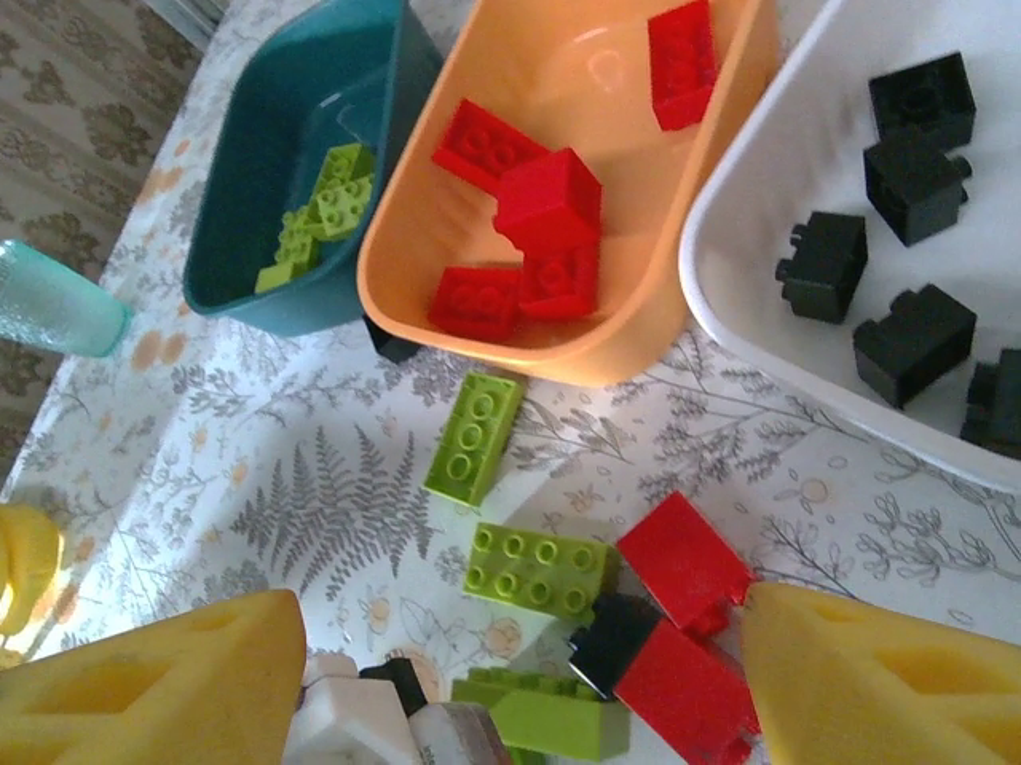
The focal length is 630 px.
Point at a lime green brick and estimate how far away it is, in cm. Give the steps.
Location: (463, 474)
Opposite edges: (452, 497), (498, 379)
Span in the image = √((498 − 452)² + (497 − 379)²) = 127 px
Actual span ≈ 6.3 cm
Depth = focal length × actual span / span in the image = 630 × 6.3 / 127 = 31.3 cm
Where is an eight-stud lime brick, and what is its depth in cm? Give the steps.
Location: (530, 569)
Opposite edges: (470, 559), (614, 586)
Span in the image = √((614 − 470)² + (586 − 559)²) = 147 px
Actual span ≈ 6.4 cm
Depth = focal length × actual span / span in the image = 630 × 6.4 / 147 = 27.4 cm
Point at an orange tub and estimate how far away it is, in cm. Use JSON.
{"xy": [559, 67], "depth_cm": 37.9}
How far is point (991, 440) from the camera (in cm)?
18.9
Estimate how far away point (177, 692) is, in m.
0.063
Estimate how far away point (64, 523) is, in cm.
49.0
